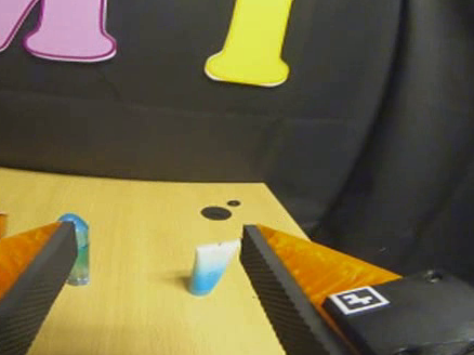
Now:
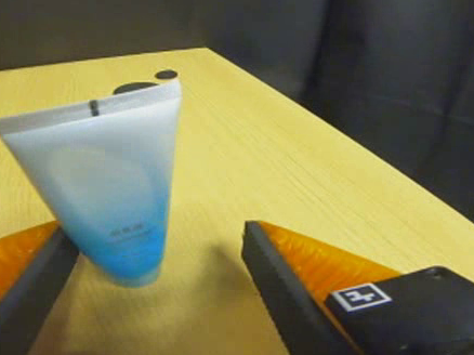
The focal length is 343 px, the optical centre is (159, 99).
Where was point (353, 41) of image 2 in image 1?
[370, 188]
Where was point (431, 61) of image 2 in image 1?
[420, 209]
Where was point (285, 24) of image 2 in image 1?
[324, 171]
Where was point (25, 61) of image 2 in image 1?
[149, 177]
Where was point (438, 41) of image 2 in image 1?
[428, 195]
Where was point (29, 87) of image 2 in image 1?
[153, 197]
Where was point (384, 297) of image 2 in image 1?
on the gripper
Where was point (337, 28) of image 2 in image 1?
[361, 177]
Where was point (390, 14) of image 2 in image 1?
[399, 172]
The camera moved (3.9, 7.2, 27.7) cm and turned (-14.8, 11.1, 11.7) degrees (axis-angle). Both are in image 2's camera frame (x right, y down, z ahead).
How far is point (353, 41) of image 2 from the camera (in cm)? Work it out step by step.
Same point in image 1: (370, 188)
Lens distortion: too large to triangulate
Estimated depth ≈ 53.8 cm
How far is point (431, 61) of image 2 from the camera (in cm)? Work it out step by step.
Same point in image 1: (420, 209)
Lens distortion: too large to triangulate
Estimated depth ≈ 43.4 cm
